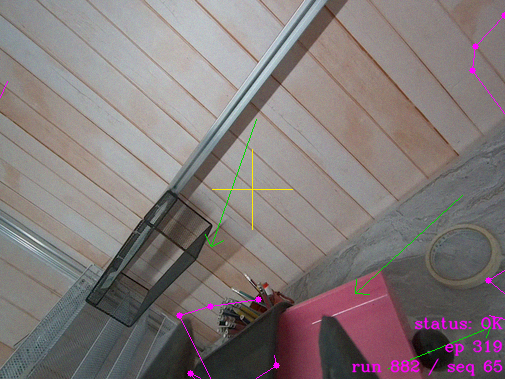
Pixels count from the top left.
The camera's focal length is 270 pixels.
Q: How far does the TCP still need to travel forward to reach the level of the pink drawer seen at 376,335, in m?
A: Around 0.124 m.
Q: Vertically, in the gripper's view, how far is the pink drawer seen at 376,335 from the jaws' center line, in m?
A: Down 0.176 m.
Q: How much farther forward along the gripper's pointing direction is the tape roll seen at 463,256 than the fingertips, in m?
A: Around 0.241 m.
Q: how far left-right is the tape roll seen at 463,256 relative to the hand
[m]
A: Right 0.291 m.
